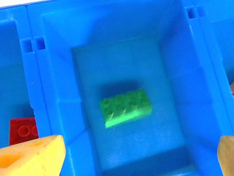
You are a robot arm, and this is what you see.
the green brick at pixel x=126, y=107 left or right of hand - left
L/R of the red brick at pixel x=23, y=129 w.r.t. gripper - left
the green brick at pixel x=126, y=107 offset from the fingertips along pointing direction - 109 millimetres
